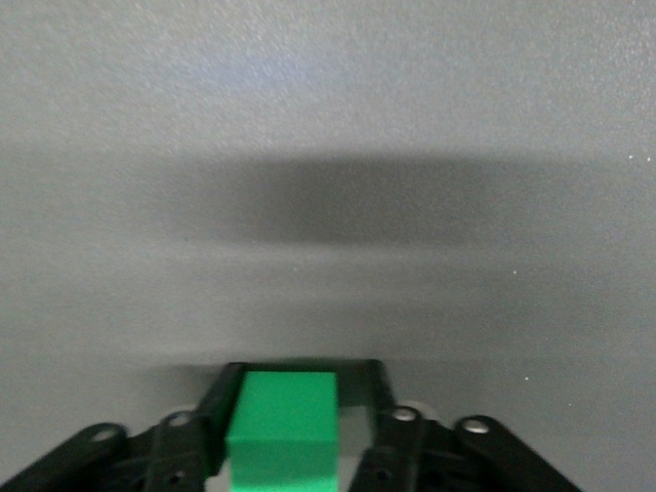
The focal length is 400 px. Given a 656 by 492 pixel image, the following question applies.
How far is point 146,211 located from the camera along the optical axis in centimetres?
12.5

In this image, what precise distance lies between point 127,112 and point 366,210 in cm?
7.7

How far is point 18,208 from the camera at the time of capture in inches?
4.86

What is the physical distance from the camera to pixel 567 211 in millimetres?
128

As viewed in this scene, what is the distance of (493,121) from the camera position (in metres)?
0.119

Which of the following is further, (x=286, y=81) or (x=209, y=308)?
(x=209, y=308)

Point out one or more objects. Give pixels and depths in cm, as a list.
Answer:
- green cube [283,421]: 12.1 cm

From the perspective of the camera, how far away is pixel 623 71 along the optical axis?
115 millimetres

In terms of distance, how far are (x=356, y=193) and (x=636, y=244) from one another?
9.6cm

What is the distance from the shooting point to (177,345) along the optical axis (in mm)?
140

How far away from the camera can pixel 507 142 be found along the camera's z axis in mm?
121

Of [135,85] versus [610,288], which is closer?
[135,85]

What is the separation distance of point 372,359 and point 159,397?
0.080 m

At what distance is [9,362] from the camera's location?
14.0 centimetres

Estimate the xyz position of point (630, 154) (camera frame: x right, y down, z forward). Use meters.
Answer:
(0.093, -0.030, 0.122)

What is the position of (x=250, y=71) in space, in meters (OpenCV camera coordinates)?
(-0.023, -0.051, 0.113)

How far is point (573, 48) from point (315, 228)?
0.091 meters
